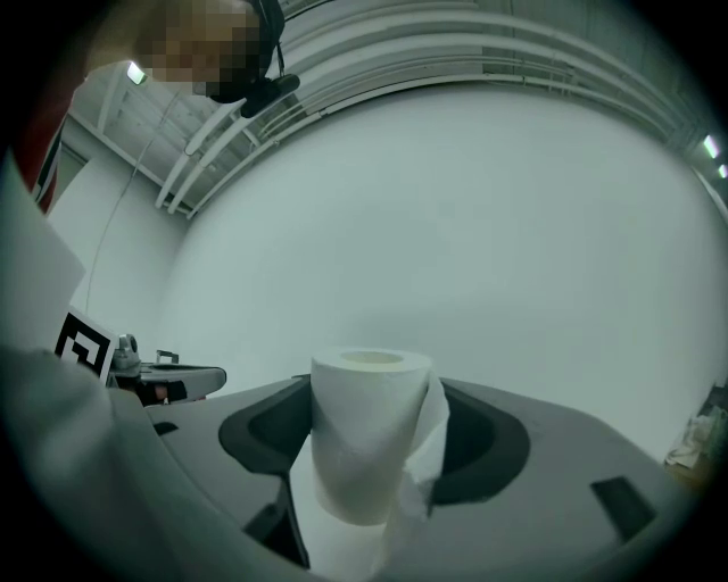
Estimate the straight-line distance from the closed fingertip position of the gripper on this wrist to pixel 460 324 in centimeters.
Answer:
25.3

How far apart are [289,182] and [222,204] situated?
3.263 feet

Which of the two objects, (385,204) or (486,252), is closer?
(486,252)

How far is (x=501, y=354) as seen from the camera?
241mm

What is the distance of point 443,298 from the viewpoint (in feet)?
1.03

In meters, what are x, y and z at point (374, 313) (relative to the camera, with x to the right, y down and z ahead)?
(0.020, 0.047, 0.349)

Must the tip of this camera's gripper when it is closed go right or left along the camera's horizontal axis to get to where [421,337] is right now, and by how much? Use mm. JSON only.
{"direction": "right", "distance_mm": 111}

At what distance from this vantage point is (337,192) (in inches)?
21.47

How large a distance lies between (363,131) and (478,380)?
1097 millimetres

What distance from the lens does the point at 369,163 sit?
553 millimetres

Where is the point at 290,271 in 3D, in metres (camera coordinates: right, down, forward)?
(-0.220, -0.057, 0.484)

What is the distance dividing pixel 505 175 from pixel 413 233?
1.131ft

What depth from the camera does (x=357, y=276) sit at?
1.292 feet

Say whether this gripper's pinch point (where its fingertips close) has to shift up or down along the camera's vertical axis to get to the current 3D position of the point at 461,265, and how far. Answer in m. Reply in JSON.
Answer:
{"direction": "up", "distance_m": 0.103}

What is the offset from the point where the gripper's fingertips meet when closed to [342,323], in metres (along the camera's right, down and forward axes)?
(-0.040, 0.019, 0.259)

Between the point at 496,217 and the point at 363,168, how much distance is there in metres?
0.47

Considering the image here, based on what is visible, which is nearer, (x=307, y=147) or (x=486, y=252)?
(x=486, y=252)

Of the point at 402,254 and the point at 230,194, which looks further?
the point at 230,194

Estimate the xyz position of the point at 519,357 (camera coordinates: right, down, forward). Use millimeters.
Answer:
(267, 116, 226)

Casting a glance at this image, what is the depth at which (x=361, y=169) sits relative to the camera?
552 millimetres

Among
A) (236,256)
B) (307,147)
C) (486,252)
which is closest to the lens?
(486,252)

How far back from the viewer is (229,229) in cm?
83.6

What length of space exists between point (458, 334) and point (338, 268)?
30.4 centimetres

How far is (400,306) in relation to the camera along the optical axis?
1.100 ft

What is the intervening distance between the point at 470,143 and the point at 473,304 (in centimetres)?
58.2

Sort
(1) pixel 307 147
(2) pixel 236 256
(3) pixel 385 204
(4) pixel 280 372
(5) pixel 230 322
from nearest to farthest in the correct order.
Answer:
(4) pixel 280 372 < (3) pixel 385 204 < (5) pixel 230 322 < (2) pixel 236 256 < (1) pixel 307 147

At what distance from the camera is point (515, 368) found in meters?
0.22
